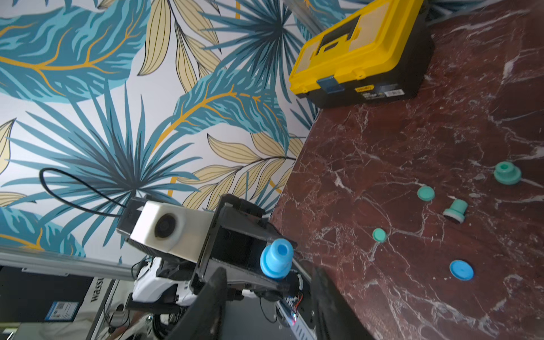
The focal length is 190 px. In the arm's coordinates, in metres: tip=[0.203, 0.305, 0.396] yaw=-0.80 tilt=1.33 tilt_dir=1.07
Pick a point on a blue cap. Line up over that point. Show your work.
Blue cap: at (461, 271)
Going straight down, the gripper lands at: (470, 326)
Offset right in the image: about 0.025 m (measured parallel to the ground, though from here the point appears left of the landing spot)
Offset up in the image: about 0.063 m
Image right, in the arm's axes = (cos(yaw), sin(yaw)) = (cos(-0.80), sin(-0.80)) = (0.697, -0.717)
Image up, in the arm's axes = (-sin(yaw), cos(yaw)) = (0.717, 0.697)
Move = offset right * image right + offset up * image up = 0.025 * (0.697, -0.717) + 0.063 * (0.717, 0.697) = (0.063, 0.026) m
Goal = tip + move = (0.203, 0.305) + (0.063, 0.026) = (0.266, 0.331) m
Distance to move = sqrt(0.063^2 + 0.026^2) = 0.068 m
Lined up before moving (within 0.02 m)? 0.068 >= 0.02, so no
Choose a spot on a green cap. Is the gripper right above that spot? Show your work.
Green cap: at (380, 235)
Going straight down, the gripper lands at: (470, 326)
Offset right in the image: about -0.072 m
Offset up in the image: about 0.148 m
Image right, in the arm's axes = (cos(yaw), sin(yaw)) = (cos(-0.80), sin(-0.80)) = (0.697, -0.717)
Image up, in the arm's axes = (-sin(yaw), cos(yaw)) = (0.717, 0.697)
Move = offset right * image right + offset up * image up = -0.072 * (0.697, -0.717) + 0.148 * (0.717, 0.697) = (0.056, 0.155) m
Goal = tip + move = (0.203, 0.305) + (0.056, 0.155) = (0.259, 0.460) m
Distance to move = sqrt(0.056^2 + 0.155^2) = 0.165 m
Lined up (within 0.02 m)? 0.165 >= 0.02, so no
